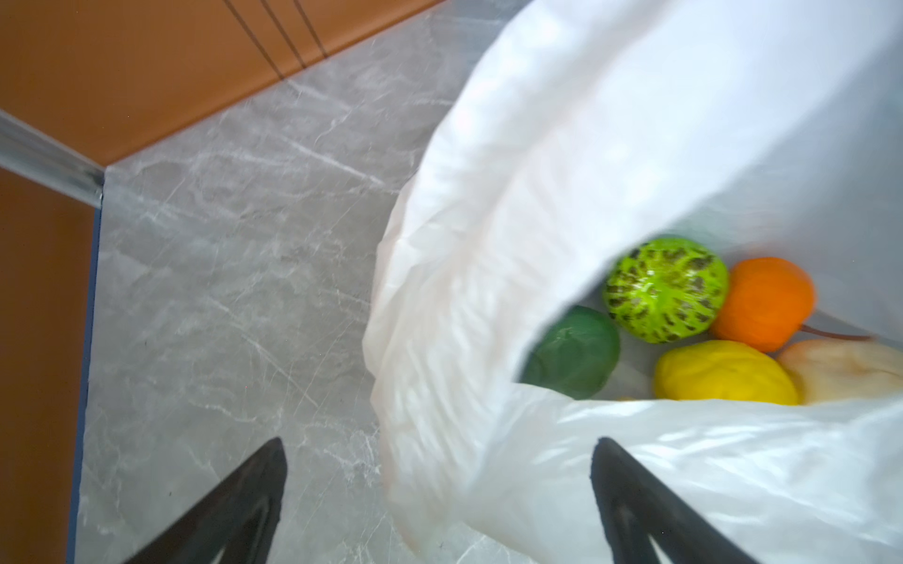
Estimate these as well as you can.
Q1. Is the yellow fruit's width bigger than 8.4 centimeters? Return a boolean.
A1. false

